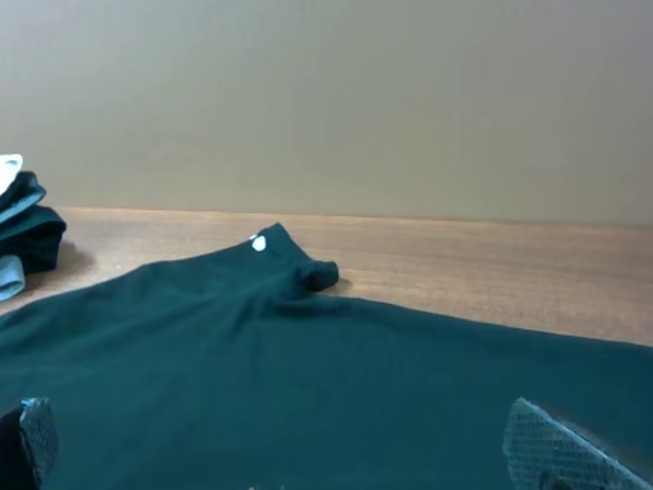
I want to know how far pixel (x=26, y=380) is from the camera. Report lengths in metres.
0.380 metres
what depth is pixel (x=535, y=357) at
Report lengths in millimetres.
380 millimetres
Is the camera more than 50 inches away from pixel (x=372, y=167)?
No
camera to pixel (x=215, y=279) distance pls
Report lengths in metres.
0.517 metres
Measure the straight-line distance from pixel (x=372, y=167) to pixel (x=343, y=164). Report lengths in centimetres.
3.6 centimetres
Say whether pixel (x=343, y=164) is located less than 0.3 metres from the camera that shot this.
No
